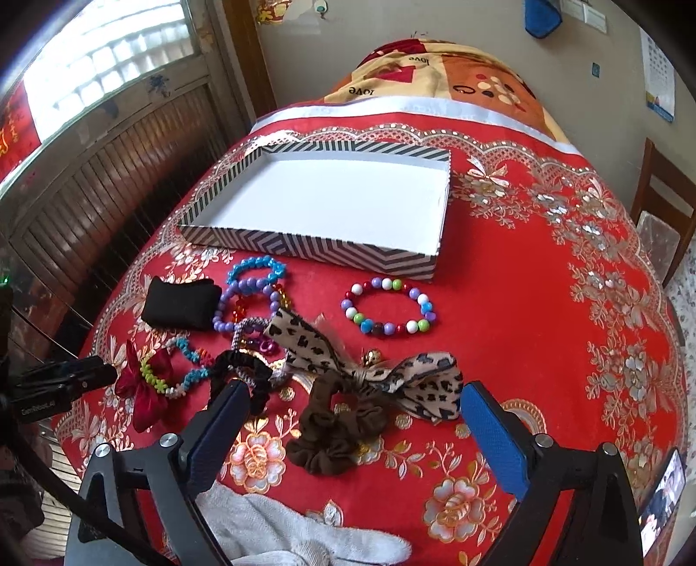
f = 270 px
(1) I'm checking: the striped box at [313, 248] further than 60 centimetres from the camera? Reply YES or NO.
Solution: NO.
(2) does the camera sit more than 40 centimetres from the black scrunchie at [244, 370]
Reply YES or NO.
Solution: NO.
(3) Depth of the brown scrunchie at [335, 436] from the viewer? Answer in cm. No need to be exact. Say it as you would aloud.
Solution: Sixteen centimetres.
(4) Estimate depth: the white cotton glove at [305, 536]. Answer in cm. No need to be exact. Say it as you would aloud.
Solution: Thirteen centimetres.
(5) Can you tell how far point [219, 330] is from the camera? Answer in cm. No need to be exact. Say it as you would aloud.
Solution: Twenty-two centimetres.
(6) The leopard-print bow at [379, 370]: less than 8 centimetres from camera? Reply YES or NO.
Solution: NO.
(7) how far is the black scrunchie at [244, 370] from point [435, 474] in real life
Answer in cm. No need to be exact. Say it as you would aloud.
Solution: Sixteen centimetres.
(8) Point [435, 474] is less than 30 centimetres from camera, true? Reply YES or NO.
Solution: YES.
